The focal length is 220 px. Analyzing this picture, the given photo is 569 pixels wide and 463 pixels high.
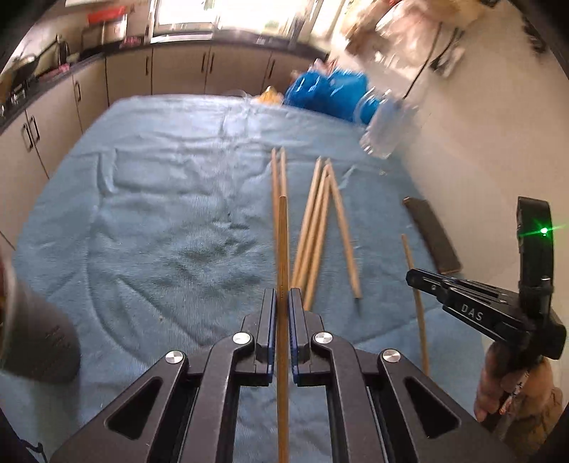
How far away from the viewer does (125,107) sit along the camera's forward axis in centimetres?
32.0

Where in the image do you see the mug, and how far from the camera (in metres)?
(386,128), 0.395 metres

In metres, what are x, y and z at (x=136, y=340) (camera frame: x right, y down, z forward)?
(-0.121, 0.084, 0.136)

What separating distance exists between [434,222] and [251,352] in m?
0.411

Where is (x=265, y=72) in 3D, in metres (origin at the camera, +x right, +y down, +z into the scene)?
(-0.105, -1.012, 1.056)

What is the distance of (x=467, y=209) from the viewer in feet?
1.240

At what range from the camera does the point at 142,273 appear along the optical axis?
0.557ft

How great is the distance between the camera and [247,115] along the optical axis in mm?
384

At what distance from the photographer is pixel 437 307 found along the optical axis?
243mm

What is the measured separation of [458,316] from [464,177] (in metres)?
0.463

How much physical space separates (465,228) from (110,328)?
0.647m

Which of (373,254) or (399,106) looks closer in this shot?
(373,254)

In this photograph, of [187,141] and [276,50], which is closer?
[187,141]

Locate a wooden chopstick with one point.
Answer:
(283, 249)

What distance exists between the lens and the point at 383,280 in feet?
0.800

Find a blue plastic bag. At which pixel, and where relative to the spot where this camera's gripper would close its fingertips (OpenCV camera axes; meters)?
[327, 92], offset (0.150, -0.518, 0.465)

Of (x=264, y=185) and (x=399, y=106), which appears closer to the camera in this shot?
(x=264, y=185)

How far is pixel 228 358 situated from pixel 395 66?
35.72 inches

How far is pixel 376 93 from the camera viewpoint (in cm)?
36.2

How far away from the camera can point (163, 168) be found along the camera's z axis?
0.249m
